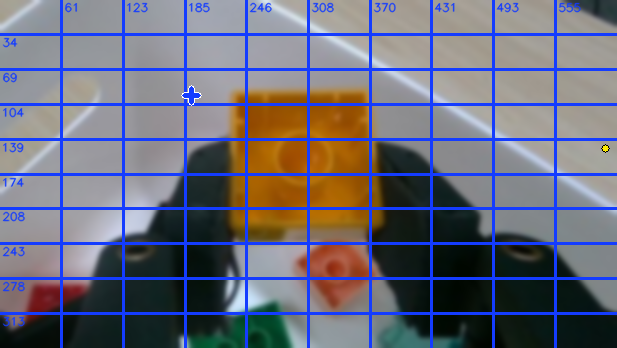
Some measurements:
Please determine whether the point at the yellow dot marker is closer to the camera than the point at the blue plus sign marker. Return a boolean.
false

